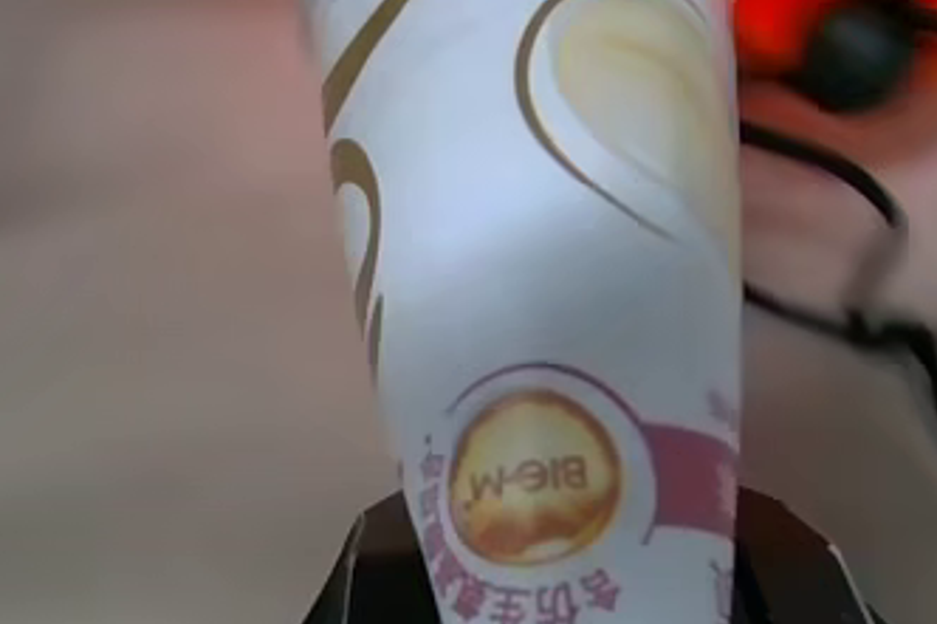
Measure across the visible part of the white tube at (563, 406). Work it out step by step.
Physical size ≈ 2.2 cm
Endpoints: (386, 414), (738, 400)
Size in the image = √((738 − 386)² + (414 − 400)²) = 352 px
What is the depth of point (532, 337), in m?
0.07
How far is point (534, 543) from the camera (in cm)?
6.3
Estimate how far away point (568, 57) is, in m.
0.07
